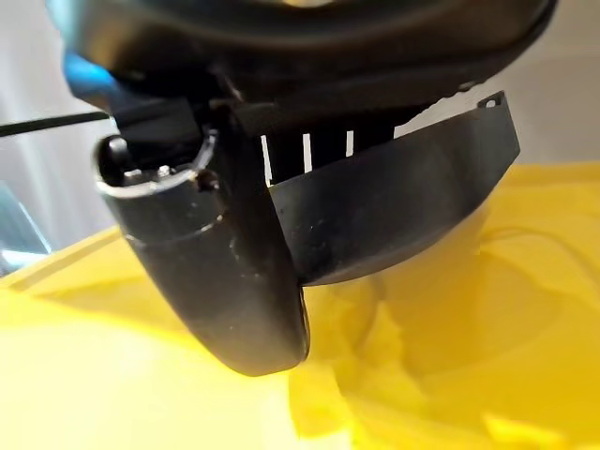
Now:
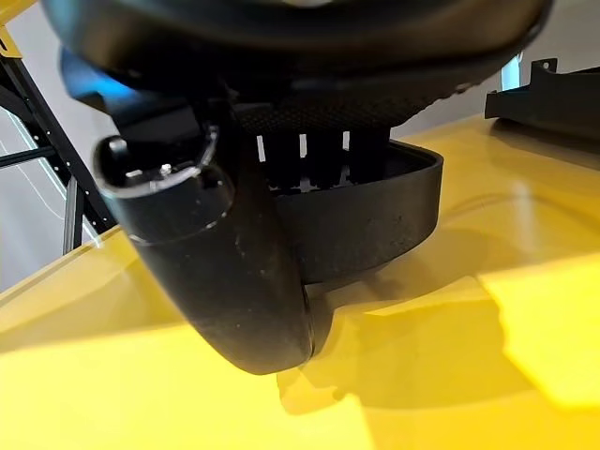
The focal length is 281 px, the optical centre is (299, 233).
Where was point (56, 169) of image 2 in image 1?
hidden
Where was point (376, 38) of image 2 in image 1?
on the gripper
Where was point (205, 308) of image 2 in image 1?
on the gripper
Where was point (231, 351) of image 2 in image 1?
on the gripper
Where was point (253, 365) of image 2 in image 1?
on the gripper
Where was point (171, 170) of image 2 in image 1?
on the gripper
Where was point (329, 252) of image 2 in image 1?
moved
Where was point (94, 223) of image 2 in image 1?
hidden
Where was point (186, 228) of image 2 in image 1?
on the gripper
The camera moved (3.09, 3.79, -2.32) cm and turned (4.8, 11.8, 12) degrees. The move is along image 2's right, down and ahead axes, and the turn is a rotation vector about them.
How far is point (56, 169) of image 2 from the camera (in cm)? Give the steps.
In image 1: hidden, so can't triangulate
Estimated depth ≈ 54.0 cm
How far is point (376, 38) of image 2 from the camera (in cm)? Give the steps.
In image 1: it moves with the camera, so can't triangulate
Estimated depth ≈ 4.4 cm
